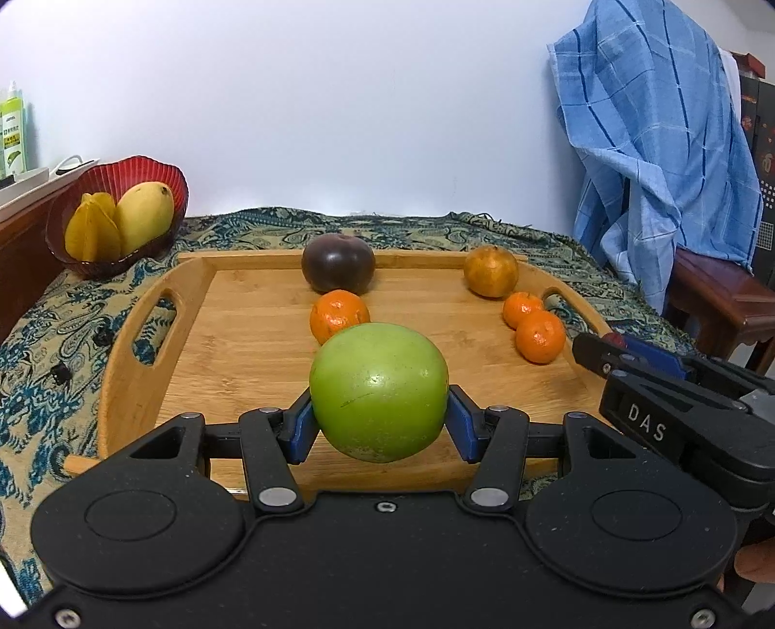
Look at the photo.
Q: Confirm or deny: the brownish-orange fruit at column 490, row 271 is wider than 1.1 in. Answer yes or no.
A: Yes.
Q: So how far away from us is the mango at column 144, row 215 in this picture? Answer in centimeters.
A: 34.3 cm.
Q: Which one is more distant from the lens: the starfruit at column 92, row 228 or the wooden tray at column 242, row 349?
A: The starfruit.
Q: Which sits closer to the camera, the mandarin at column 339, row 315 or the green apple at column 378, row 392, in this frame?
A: The green apple.
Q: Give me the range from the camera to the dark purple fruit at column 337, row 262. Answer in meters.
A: 0.298 m.
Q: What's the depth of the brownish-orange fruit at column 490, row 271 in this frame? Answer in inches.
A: 12.4 in.
